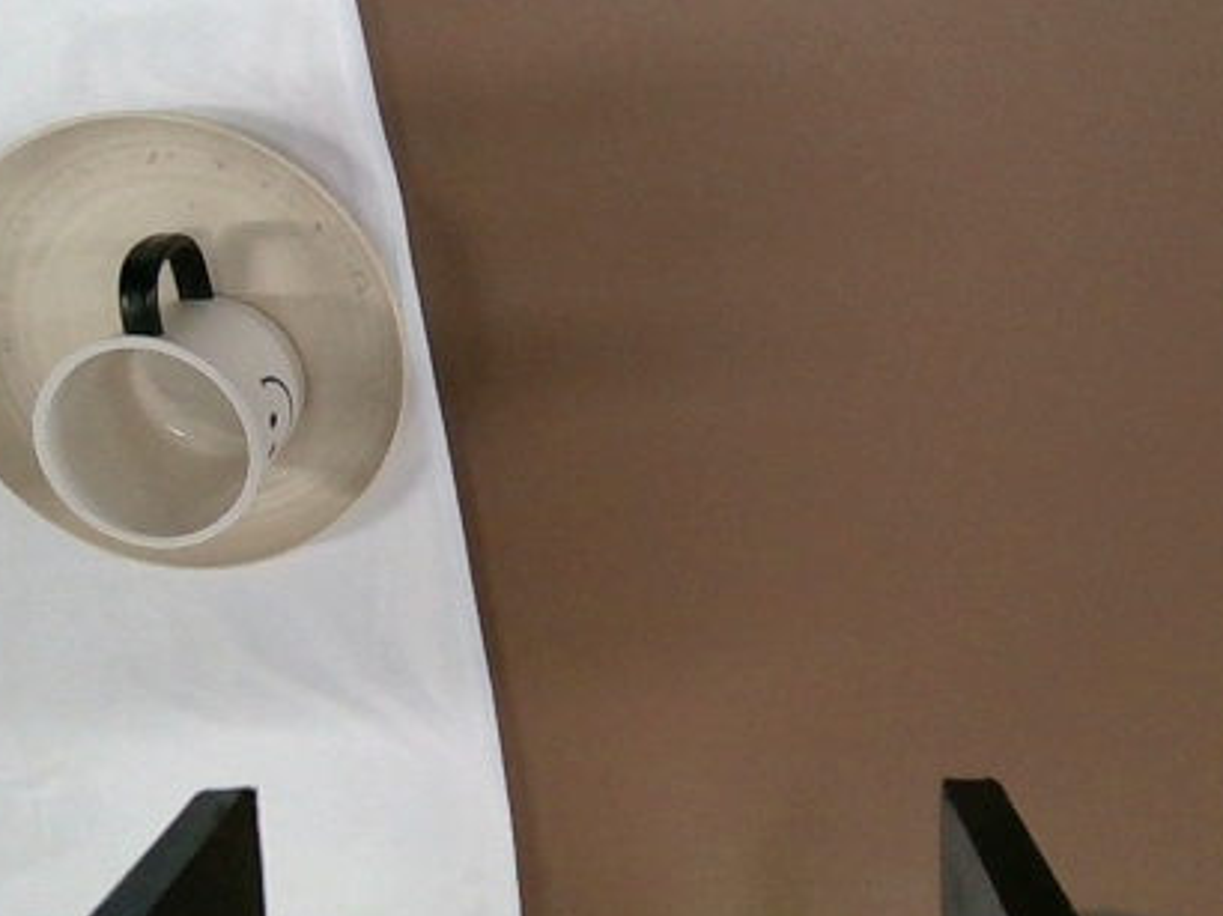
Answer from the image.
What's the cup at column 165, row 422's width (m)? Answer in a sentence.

A gripper closing on the cup at column 165, row 422 needs an opening of about 0.089 m.

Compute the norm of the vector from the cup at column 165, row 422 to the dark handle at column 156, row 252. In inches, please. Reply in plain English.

Straight-line distance, the cup at column 165, row 422 to the dark handle at column 156, row 252: 4.5 in.

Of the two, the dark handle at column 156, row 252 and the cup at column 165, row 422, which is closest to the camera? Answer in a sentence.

When the dark handle at column 156, row 252 and the cup at column 165, row 422 are compared by distance to the camera, the closer is the dark handle.

